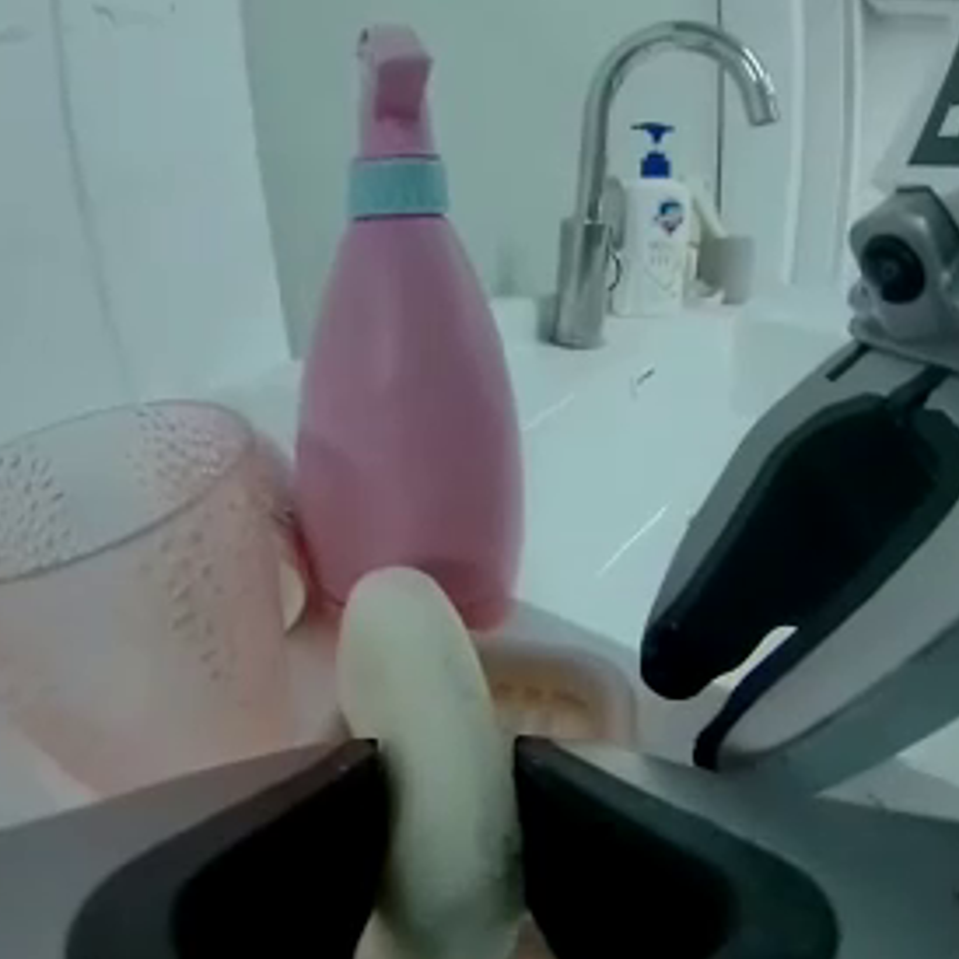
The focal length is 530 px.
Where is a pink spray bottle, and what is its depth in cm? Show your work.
Pixel: (404, 463)
Endpoints: (316, 327), (495, 327)
Span in pixels = 495 − 316 = 179 px
Real span ≈ 5.2 cm
Distance from the camera = focal length × real span ÷ span in pixels = 530 × 5.2 ÷ 179 = 15.4 cm
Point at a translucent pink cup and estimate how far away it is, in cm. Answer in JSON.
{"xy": [92, 572], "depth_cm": 7.2}
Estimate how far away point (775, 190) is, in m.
1.292
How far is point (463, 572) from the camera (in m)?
0.163
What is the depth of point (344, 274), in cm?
13.8
